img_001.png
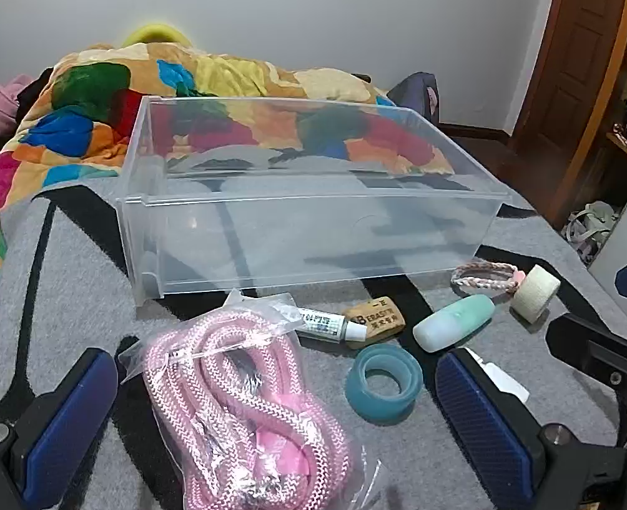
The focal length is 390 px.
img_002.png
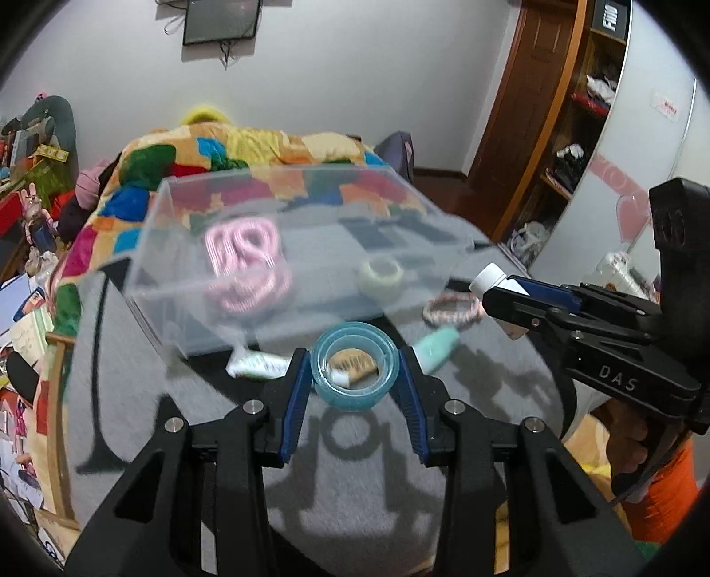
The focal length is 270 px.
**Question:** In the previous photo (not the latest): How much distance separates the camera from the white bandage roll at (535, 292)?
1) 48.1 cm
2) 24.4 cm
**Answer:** 2

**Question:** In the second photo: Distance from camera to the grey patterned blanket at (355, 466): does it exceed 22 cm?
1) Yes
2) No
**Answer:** 2

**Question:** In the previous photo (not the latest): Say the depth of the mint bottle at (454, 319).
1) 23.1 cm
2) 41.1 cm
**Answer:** 1

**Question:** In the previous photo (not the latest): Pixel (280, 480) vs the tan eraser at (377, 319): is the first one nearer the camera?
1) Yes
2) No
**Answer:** 1

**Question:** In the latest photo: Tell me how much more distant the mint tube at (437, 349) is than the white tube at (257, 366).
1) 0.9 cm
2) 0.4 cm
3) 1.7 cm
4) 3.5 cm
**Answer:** 4

